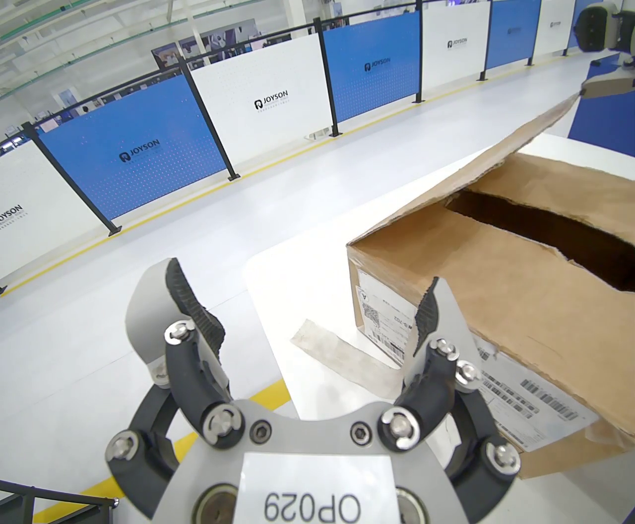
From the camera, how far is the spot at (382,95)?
2.91 meters
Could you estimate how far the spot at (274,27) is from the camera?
7.16 meters
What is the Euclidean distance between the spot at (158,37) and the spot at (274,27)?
3.77 meters
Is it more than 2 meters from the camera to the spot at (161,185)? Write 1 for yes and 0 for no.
1
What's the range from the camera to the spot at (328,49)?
2.41 meters
